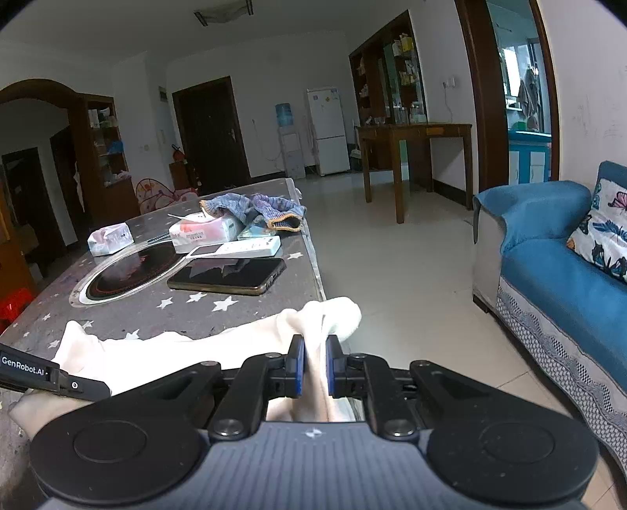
Can you tell if point x=242, y=106 is more than 8.2 meters away from the camera? Yes or no? -> no
Which one is closer up, point x=529, y=309 or point x=75, y=248? Reply in plain English. -> Point x=529, y=309 is in front.
How far into the scene is point x=306, y=82, counting from the camera? Reply in plain English. -> I'd say 4.01 meters.
I want to know how far point x=244, y=236 is from the camera. Reply in plain English. -> The camera is 0.46 meters from point x=244, y=236.
